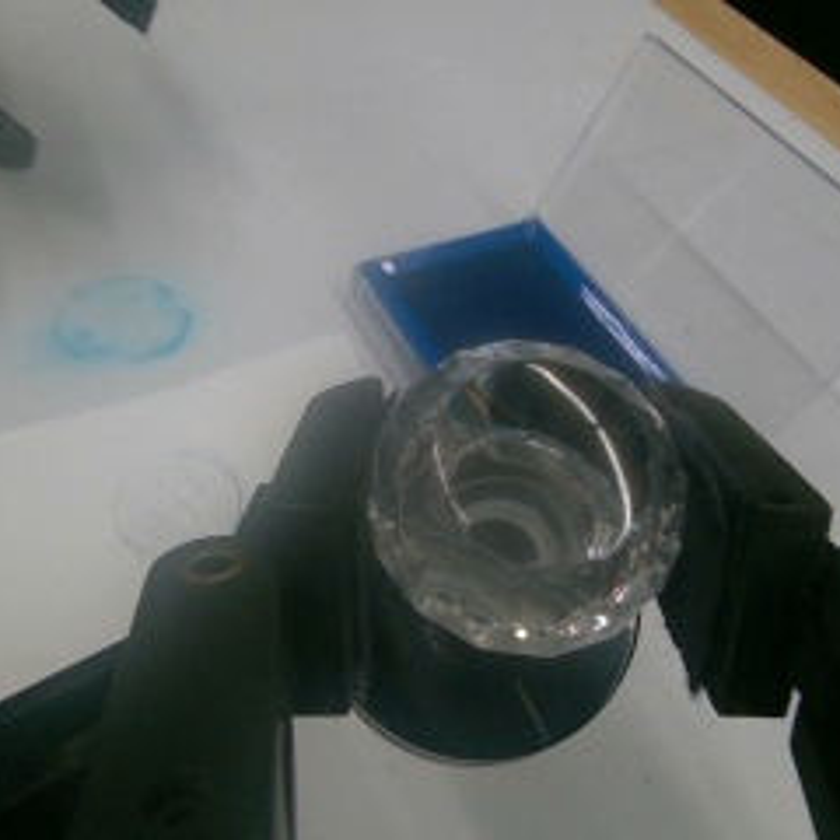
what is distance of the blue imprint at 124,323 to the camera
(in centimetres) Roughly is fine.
28 cm.
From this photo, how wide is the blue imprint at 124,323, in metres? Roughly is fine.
My estimate is 0.05 m.
